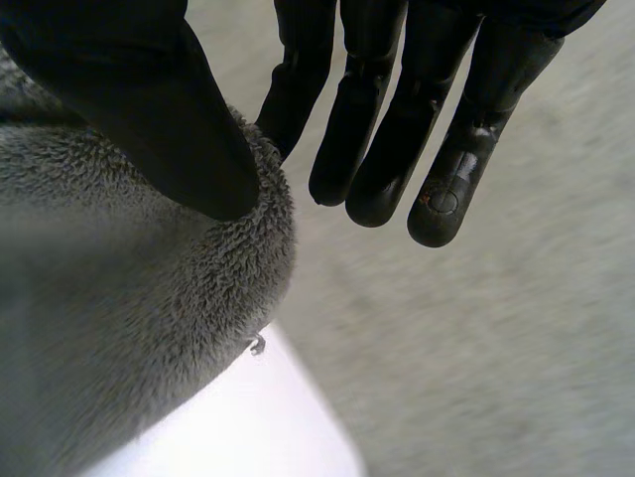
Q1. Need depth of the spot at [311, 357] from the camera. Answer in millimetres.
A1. The depth is 714 mm.

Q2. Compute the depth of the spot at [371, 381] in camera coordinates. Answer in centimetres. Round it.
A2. Around 69 cm.

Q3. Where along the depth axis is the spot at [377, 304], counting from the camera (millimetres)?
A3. I'd say 677 mm.

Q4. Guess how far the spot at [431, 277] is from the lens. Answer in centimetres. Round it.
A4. I'd estimate 65 cm.

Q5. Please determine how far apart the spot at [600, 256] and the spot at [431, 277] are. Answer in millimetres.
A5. I'd say 252 mm.

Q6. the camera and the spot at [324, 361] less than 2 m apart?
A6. yes

